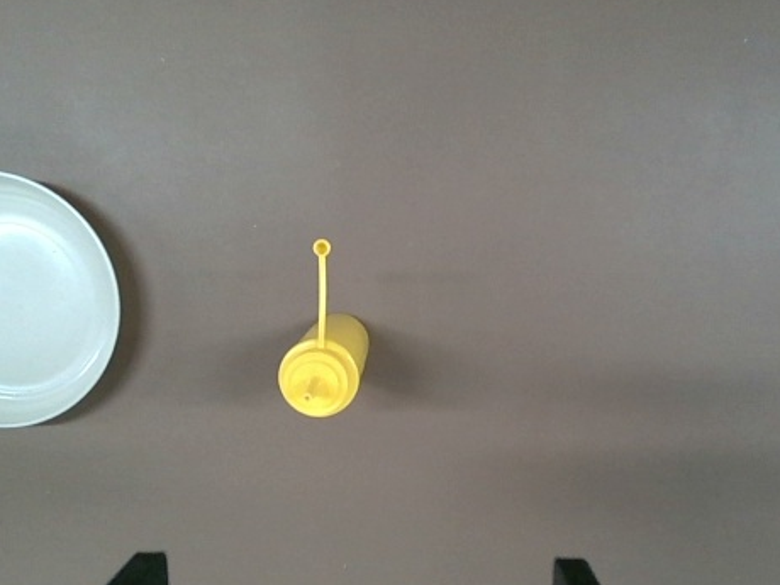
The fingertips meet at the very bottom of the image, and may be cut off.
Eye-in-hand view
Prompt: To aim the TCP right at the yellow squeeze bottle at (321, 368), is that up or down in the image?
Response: up

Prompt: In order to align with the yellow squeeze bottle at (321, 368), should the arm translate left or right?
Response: left

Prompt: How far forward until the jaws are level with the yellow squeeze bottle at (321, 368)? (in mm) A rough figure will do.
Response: 218 millimeters

